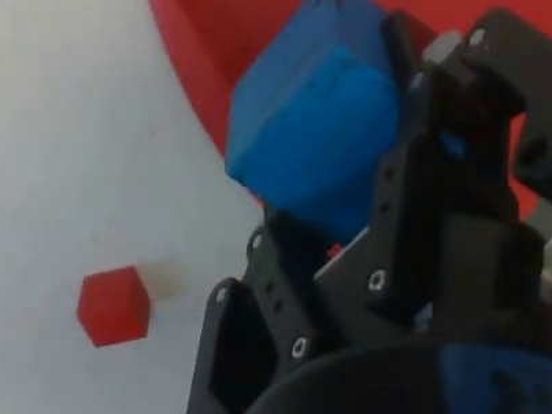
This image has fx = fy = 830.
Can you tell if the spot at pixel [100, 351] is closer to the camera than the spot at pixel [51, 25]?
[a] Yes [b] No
b
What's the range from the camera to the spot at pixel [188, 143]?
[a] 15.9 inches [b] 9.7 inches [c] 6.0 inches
a
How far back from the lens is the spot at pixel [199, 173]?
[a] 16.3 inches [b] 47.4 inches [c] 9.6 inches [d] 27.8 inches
a
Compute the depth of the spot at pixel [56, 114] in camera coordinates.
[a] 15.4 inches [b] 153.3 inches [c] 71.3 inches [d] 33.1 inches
a
